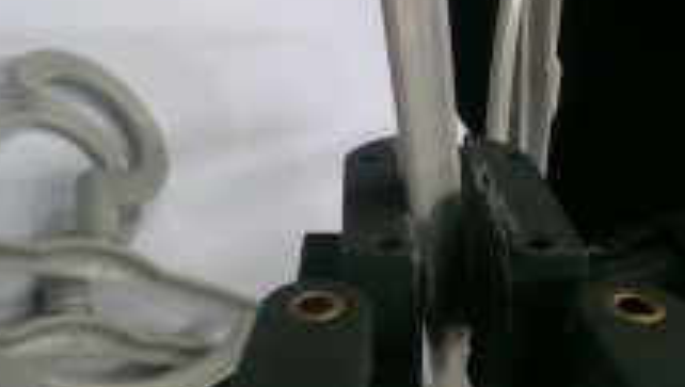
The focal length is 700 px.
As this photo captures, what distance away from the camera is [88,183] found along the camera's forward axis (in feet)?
0.810

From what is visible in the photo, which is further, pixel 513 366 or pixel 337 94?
pixel 337 94

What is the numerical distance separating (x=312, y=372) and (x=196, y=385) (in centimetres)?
17.6

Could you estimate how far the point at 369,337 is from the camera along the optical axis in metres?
0.069

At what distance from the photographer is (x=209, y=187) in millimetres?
297

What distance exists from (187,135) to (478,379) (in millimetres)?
233

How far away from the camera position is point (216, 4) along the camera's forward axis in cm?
36.0

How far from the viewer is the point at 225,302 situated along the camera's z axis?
27.1 centimetres

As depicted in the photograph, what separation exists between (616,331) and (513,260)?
0.014 meters

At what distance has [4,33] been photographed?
25.5cm

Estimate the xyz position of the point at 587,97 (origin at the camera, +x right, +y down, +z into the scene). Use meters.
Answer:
(0.443, -0.174, 1.232)

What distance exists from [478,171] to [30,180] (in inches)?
7.36

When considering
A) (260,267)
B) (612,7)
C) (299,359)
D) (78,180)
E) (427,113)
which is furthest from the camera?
(612,7)

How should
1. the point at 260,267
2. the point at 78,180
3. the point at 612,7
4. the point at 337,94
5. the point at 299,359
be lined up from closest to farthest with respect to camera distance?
the point at 299,359 → the point at 78,180 → the point at 260,267 → the point at 337,94 → the point at 612,7

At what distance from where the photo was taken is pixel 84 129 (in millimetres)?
260

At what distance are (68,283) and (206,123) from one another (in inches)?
4.54

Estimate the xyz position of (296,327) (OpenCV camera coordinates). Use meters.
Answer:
(-0.005, 0.013, 0.070)

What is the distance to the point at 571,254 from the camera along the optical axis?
7.7 cm

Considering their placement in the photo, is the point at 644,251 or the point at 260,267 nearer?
the point at 644,251

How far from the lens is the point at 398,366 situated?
0.270 ft

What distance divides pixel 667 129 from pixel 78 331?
1.172 m

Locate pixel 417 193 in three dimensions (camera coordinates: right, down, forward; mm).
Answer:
(10, 0, 91)

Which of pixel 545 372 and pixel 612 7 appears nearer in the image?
pixel 545 372
